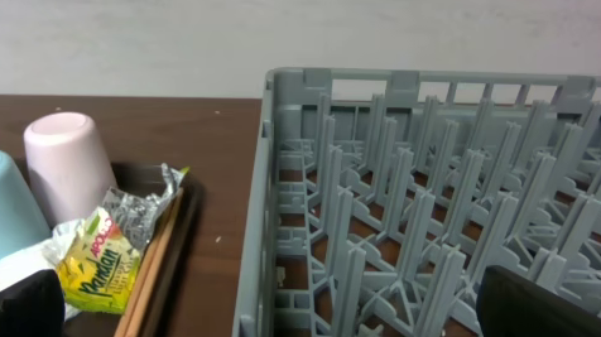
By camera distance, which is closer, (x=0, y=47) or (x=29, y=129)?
(x=29, y=129)

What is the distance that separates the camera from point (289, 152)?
45.3 cm

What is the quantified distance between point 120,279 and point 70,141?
0.388ft

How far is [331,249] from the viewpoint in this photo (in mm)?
292

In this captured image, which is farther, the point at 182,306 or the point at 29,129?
the point at 29,129

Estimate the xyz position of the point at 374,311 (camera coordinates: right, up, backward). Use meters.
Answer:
(0.048, -0.094, -0.278)

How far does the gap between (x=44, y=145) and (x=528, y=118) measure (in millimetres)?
435

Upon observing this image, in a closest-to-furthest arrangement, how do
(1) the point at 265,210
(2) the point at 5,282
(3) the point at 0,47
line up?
(1) the point at 265,210, (2) the point at 5,282, (3) the point at 0,47

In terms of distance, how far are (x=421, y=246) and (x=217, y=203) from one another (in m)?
0.192

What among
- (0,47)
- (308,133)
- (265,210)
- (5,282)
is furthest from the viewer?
(0,47)

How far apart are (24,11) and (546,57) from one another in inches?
28.73

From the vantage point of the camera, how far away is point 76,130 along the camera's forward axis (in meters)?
0.324

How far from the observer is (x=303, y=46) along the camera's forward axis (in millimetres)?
570

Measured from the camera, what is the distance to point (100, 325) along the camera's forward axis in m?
0.270

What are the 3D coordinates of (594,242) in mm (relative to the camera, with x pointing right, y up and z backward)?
(239, -60, -352)

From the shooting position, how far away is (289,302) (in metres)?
0.277

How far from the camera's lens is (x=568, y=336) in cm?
7.0

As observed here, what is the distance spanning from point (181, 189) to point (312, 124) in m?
0.168

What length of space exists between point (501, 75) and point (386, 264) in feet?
0.786

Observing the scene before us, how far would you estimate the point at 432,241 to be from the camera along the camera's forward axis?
0.334 meters

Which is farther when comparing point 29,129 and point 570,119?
point 570,119

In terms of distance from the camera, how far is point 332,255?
295 mm

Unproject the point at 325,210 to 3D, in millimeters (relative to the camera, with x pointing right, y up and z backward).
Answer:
(20, -35, -353)
